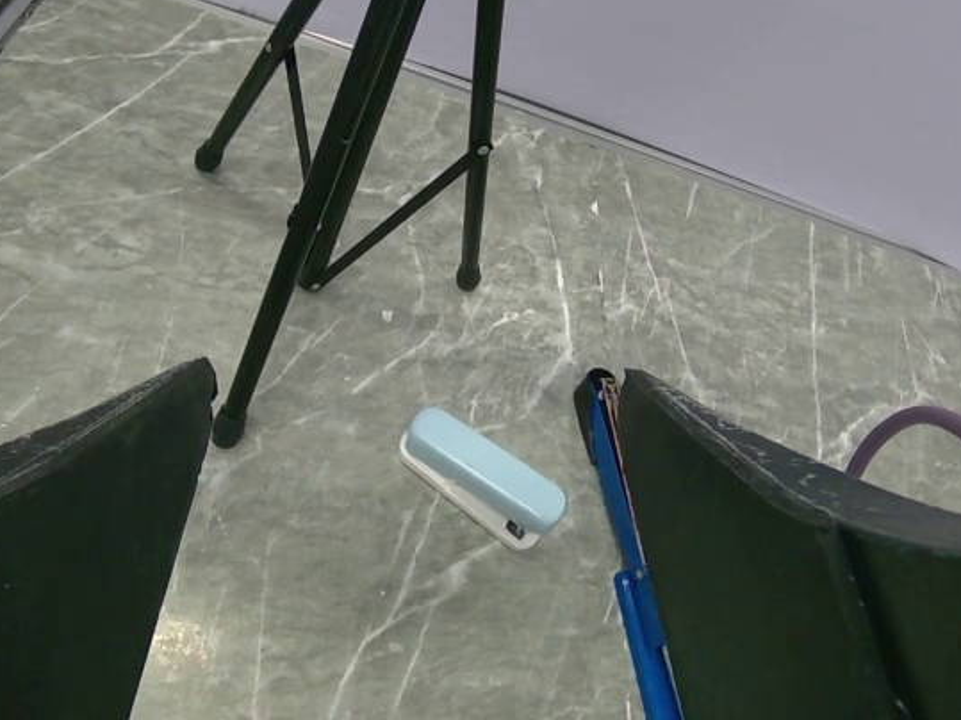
How far left or right of the fingertips is the stapler near <512, 501> in m? right 0.046 m
Estimate the distance from the fingertips to the tripod. In m, please. 0.180 m
gripper pushed 0.04 m where it points... still short of the stapler near <512, 501>? Return a boolean. true
